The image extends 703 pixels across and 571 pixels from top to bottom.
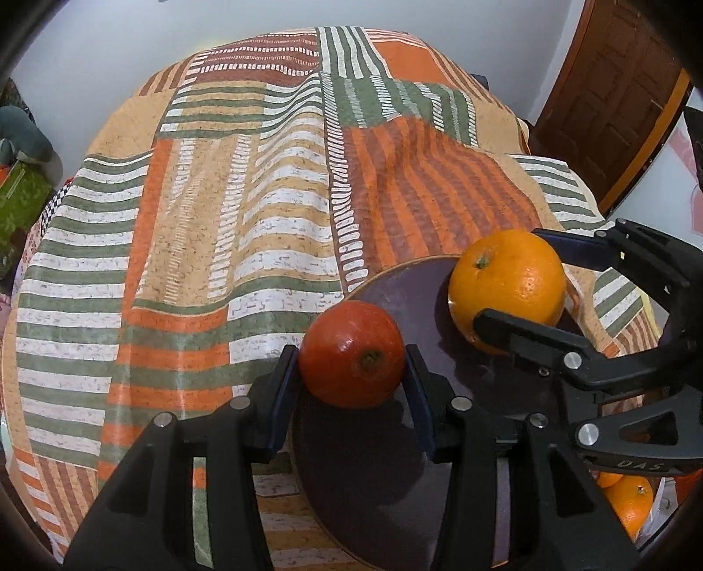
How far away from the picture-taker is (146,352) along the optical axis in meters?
0.12

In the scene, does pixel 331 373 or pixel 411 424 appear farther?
pixel 411 424

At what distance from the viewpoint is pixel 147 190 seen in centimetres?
18.5

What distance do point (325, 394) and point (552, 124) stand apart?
2.27 meters

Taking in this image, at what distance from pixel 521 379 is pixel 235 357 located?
0.552 ft

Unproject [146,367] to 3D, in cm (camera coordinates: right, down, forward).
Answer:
(-12.2, 5.0, 11.9)

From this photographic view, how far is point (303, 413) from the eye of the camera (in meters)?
0.11

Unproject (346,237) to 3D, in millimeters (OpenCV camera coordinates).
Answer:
(-4, -30, 176)

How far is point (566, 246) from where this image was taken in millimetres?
114

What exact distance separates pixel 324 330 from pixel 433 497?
0.352 ft

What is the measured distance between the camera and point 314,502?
0.09 metres

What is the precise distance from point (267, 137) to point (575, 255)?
27.3 cm

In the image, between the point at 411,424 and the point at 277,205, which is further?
the point at 277,205

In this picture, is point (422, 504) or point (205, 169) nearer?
point (422, 504)

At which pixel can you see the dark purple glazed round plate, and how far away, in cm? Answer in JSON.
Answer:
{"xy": [396, 483], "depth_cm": 10.5}

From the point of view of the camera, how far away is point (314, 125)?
21.6cm

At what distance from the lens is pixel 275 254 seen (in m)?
0.15

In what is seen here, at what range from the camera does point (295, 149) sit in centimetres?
19.3
